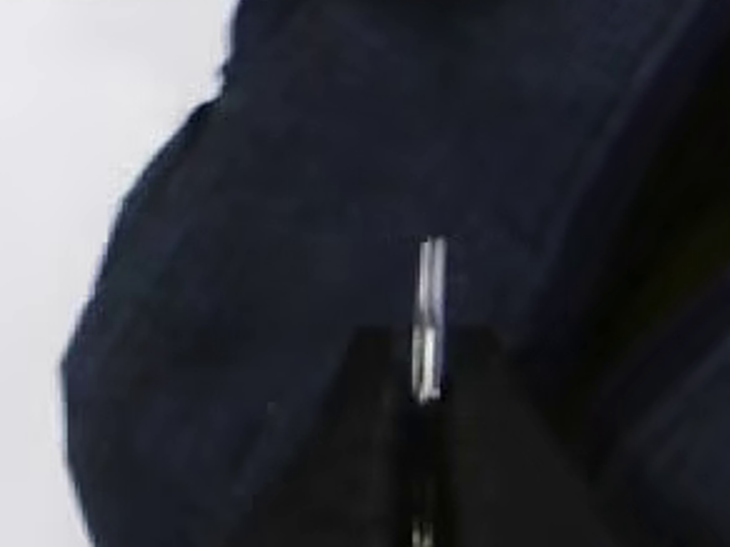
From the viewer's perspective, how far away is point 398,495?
0.301 feet

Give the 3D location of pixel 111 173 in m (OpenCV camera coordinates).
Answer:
(-0.077, -0.031, 0.378)

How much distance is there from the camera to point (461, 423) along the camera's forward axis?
9.8 centimetres

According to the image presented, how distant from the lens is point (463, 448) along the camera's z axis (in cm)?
9.4

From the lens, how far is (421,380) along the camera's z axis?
0.105m

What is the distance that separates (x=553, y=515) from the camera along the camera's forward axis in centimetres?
8.5

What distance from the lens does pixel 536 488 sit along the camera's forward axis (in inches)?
3.49

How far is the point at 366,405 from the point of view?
101 mm

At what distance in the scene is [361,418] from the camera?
9.8 cm

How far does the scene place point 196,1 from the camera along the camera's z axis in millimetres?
405
